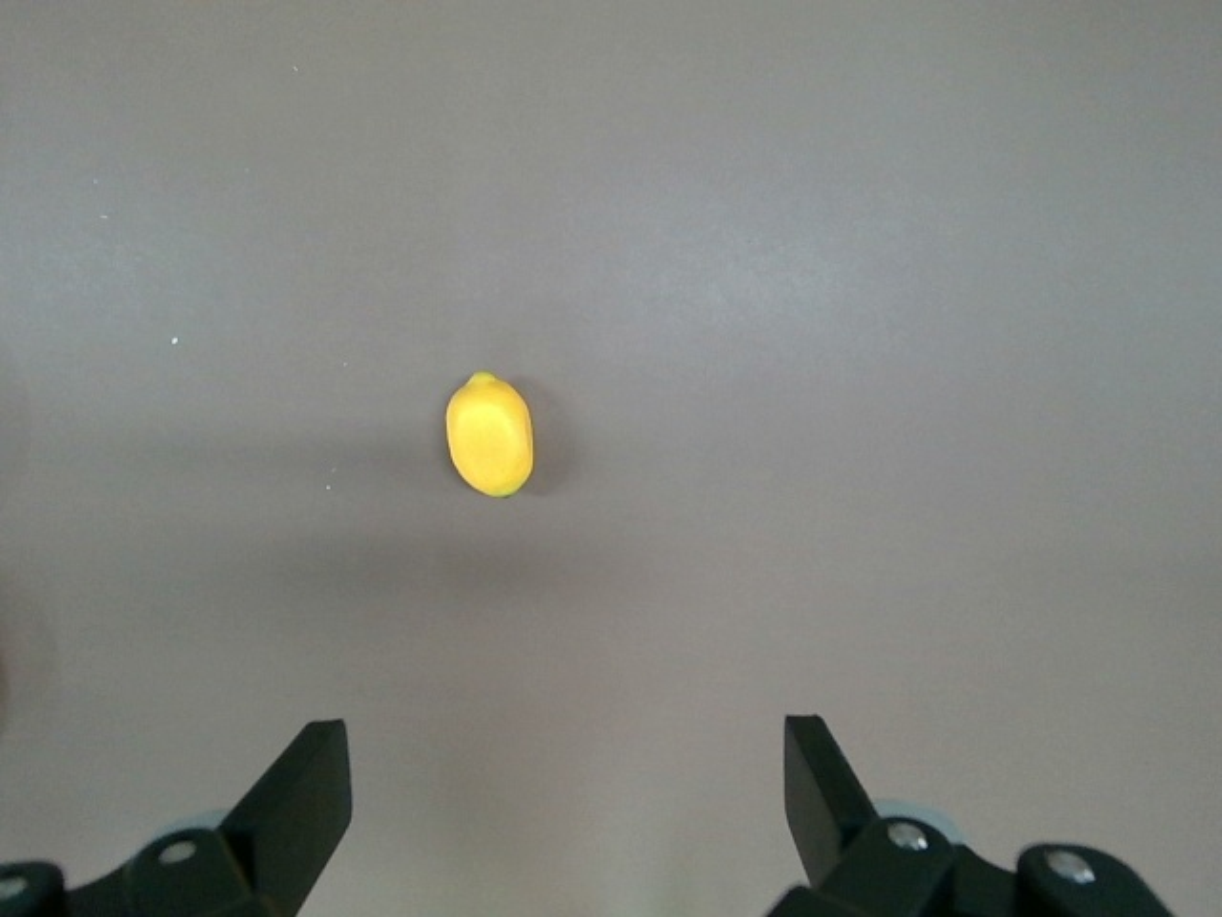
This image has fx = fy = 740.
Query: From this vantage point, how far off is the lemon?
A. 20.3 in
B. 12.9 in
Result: A. 20.3 in
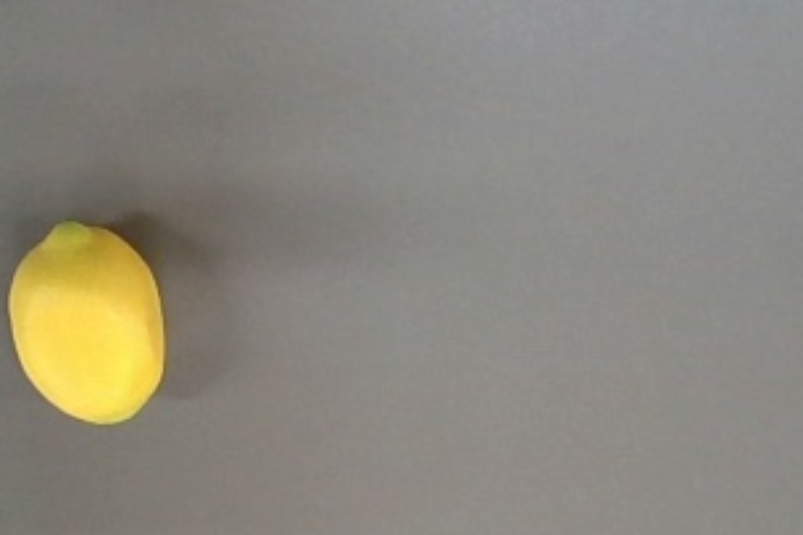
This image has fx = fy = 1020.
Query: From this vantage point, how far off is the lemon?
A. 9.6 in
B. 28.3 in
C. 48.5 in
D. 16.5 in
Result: D. 16.5 in
